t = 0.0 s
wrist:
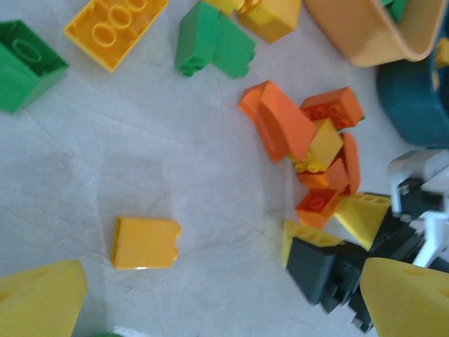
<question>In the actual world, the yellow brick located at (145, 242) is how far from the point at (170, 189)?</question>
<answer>The distance of the yellow brick located at (145, 242) from the point at (170, 189) is about 0.043 meters.</answer>
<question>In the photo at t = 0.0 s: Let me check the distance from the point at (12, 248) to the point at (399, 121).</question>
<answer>Measured point to point, the point at (12, 248) and the point at (399, 121) are 0.412 meters apart.</answer>
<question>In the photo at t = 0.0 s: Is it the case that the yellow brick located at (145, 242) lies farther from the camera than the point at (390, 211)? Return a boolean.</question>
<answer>False</answer>
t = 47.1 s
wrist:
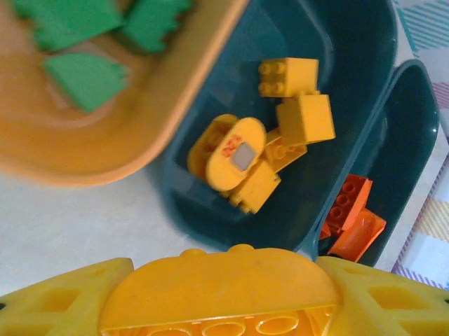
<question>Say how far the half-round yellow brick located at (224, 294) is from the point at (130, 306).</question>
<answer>As the crow flies, the half-round yellow brick located at (224, 294) to the point at (130, 306) is 0.022 meters.</answer>
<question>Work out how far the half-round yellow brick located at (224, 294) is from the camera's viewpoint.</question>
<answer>The camera is separated from the half-round yellow brick located at (224, 294) by 0.065 meters.</answer>
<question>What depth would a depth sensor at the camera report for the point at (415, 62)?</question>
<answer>From the viewpoint of this photo, the point at (415, 62) is 0.280 meters away.</answer>
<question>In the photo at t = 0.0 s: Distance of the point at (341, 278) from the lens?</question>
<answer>The z-distance from the camera to the point at (341, 278) is 0.199 meters.</answer>
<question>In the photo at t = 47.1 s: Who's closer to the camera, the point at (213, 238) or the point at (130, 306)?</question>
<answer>From the camera's viewpoint, the closer of the point at (213, 238) and the point at (130, 306) is the point at (130, 306).</answer>
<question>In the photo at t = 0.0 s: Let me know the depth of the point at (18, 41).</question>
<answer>The point at (18, 41) lies at roughly 0.137 meters from the camera.</answer>
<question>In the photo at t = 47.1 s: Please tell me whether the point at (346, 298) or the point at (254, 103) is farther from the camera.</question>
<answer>For the point at (346, 298) versus the point at (254, 103), the deeper object is the point at (254, 103).</answer>
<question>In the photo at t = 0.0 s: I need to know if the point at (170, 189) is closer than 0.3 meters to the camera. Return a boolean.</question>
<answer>True</answer>
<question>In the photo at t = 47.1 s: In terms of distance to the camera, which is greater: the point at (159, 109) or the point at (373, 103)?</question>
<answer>Comparing the point at (159, 109) with the point at (373, 103), the object at greater depth is the point at (373, 103).</answer>
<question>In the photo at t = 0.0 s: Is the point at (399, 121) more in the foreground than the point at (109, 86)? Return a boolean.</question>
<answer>False</answer>
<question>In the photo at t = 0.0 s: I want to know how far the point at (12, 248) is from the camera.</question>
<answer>Measured from the camera, the point at (12, 248) is 0.152 meters away.</answer>
